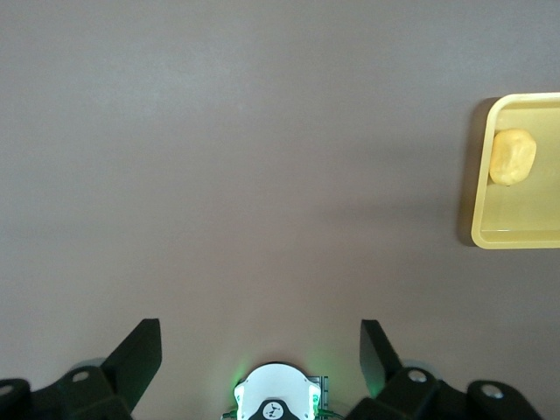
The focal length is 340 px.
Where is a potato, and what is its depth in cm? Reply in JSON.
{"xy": [511, 157], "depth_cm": 53.8}
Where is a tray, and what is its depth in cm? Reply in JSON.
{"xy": [481, 233], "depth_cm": 60.5}
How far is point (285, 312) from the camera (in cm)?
67.2
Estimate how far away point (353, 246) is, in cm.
62.6
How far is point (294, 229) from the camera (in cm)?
62.2
